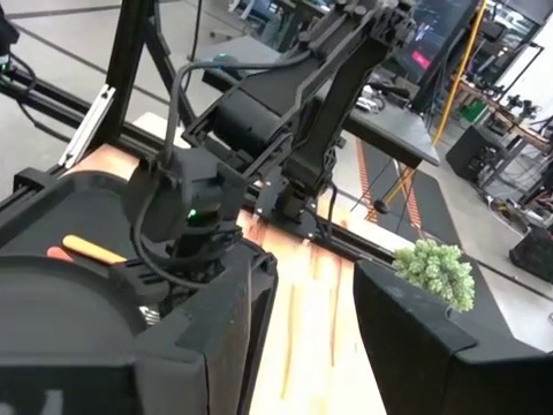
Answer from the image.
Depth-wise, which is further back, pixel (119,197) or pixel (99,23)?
pixel (99,23)
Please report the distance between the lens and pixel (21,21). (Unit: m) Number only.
2.65
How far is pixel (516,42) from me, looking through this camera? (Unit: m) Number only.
4.80
